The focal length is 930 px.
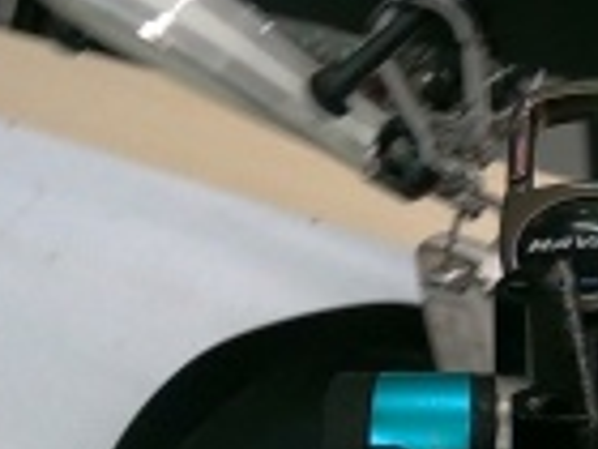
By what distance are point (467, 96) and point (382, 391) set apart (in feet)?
0.38

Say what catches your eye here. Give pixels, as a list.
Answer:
- small metal padlock (578,211)

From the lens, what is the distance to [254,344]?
13.52 inches

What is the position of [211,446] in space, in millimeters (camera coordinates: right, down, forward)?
(-31, 81, 344)

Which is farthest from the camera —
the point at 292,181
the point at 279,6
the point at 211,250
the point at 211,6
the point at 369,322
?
the point at 292,181

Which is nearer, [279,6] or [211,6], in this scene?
[211,6]

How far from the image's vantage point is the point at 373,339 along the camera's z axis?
346 mm

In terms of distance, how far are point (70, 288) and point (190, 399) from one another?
0.11 meters

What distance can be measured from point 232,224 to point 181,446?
4.72 inches

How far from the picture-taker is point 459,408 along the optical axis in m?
0.08

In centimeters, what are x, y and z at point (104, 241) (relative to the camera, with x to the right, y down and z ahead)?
(-8.5, 0.9, 44.6)

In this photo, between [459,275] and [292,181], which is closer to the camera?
[459,275]

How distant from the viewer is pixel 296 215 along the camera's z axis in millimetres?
429

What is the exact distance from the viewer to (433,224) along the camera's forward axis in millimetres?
411

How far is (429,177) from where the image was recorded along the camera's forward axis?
21.0 centimetres

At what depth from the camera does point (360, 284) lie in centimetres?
38.6

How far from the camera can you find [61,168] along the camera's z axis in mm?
492

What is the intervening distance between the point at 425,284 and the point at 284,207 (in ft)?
0.71
